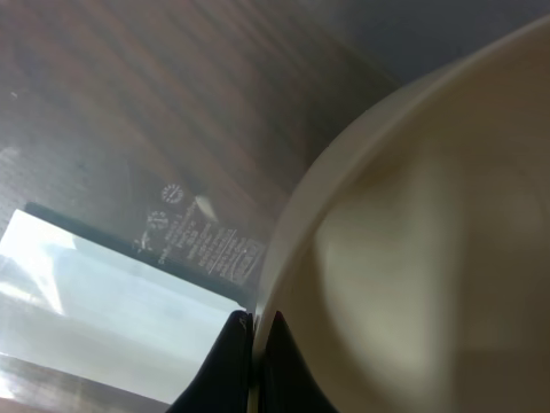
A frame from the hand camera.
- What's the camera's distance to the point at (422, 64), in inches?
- 7.8 inches.
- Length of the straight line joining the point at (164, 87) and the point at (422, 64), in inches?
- It comes to 5.2 inches.
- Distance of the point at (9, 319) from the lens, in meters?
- 0.175 meters.
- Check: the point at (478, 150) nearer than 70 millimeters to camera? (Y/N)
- N.
